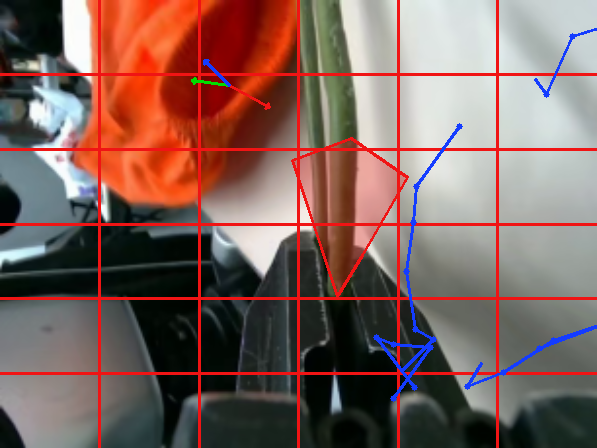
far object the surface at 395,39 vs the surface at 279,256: The surface at 395,39.
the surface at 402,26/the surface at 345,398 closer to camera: The surface at 345,398.
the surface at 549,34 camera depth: 8.8cm.
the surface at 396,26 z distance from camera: 11.6cm.
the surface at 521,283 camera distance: 10.0cm.
